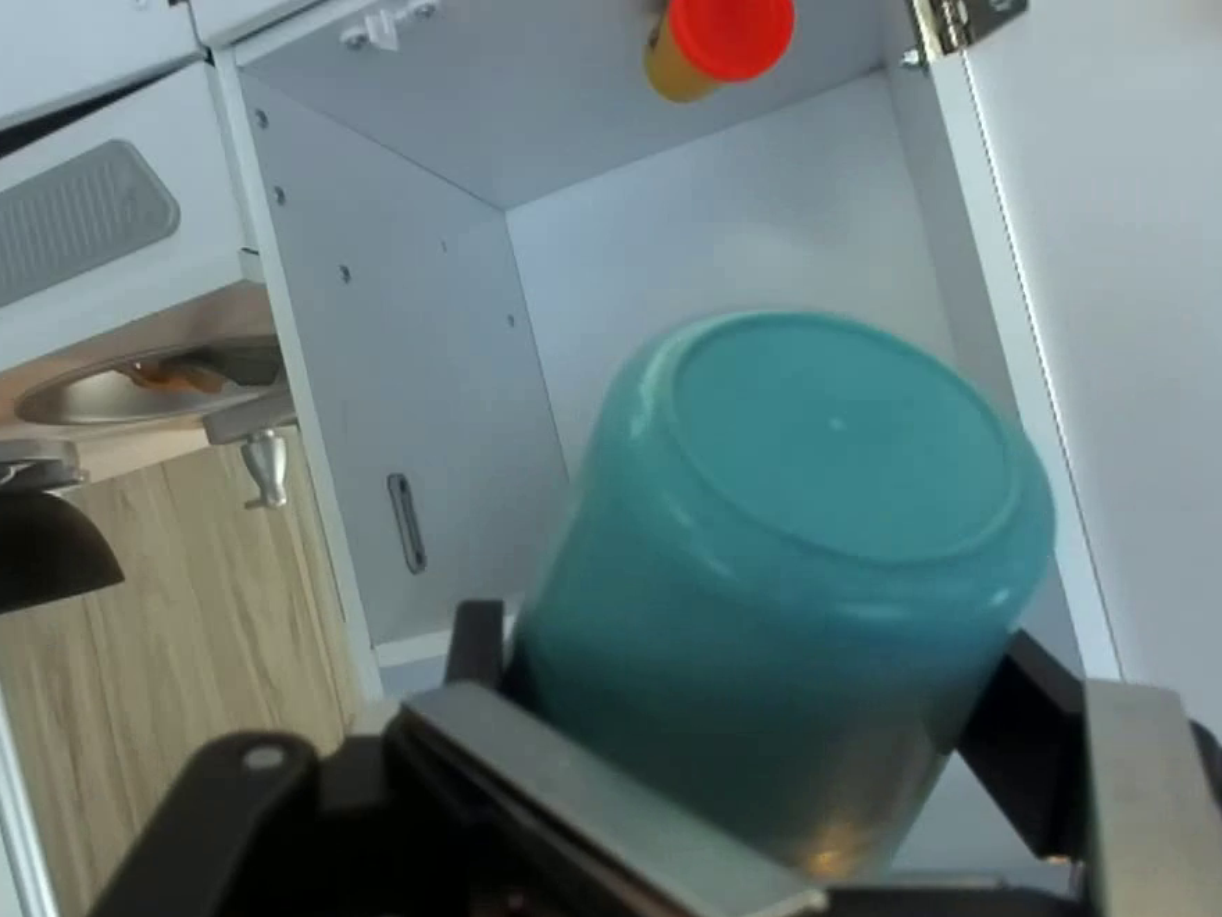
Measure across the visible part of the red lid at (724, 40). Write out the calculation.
True size: about 4.7 cm
Opposite edges: (675, 40), (789, 40)
Apparent size = 789 - 675 = 114 px
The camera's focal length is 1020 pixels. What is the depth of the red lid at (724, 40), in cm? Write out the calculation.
Distance from the camera = focal length * true size / apparent size = 1020 * 4.7 / 114 = 42.1 cm
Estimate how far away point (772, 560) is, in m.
0.11
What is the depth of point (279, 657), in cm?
176.8
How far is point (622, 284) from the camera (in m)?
0.63
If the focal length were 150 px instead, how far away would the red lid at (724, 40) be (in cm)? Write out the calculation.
Distance from the camera = focal length * true size / apparent size = 150 * 4.7 / 114 = 6.2 cm
